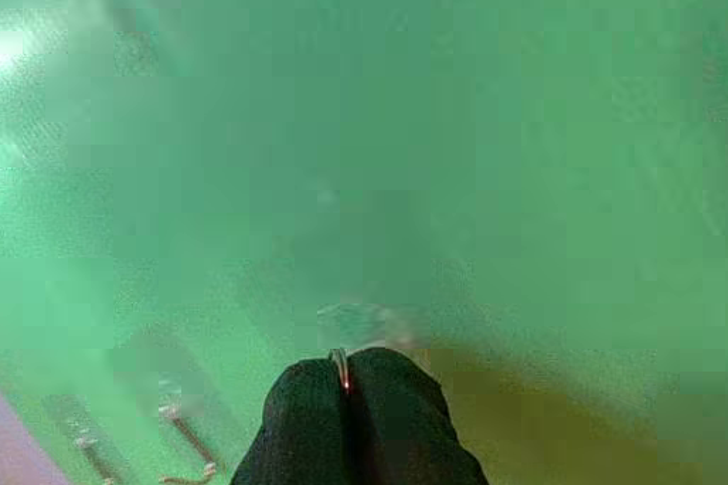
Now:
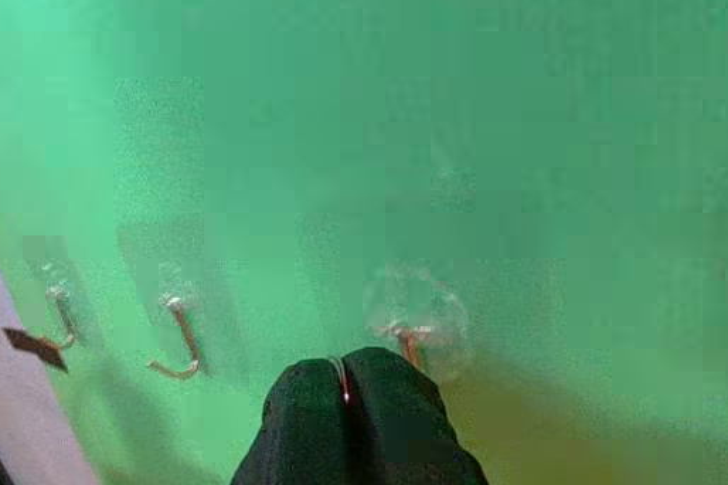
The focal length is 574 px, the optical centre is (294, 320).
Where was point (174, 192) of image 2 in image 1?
[135, 308]
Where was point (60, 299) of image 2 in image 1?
[87, 446]
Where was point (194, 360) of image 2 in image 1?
[208, 464]
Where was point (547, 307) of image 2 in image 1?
[464, 287]
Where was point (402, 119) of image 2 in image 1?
[270, 165]
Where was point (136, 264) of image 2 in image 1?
[133, 388]
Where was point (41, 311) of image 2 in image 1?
[78, 463]
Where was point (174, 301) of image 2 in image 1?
[172, 412]
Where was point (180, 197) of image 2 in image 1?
[141, 311]
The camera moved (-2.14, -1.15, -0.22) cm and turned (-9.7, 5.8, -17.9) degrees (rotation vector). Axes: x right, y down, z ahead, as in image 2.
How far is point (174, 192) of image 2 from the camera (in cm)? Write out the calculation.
Match in image 1: (135, 308)
Lens distortion: small
Without the rotation = (135, 308) rotated by (9.7, -5.8, 17.9) degrees = (94, 148)
Disparity in x = 94 - 174 = -80 px
Pixels from centre = 94 - 294 = -200 px
Depth = (focal length · move right - pixels from centre · move ahead) / disparity = (574 · (-2.14) - (-200) · (-0.22)) / (-80) = (-1228.36 - 44) / (-80) = -1272.36 / (-80) = 15.9 cm
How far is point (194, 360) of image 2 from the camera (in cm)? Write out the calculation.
Match in image 1: (208, 464)
Lens distortion: small
Without the rotation = (208, 464) rotated by (9.7, -5.8, 17.9) degrees = (126, 326)
Disparity in x = 126 - 194 = -68 px
Pixels from centre = 126 - 294 = -168 px
Depth = (focal length · move right - pixels from centre · move ahead) / disparity = (574 · (-2.14) - (-168) · (-0.22)) / (-68) = (-1228.36 - 36.96) / (-68) = -1265.32 / (-68) = 18.6 cm
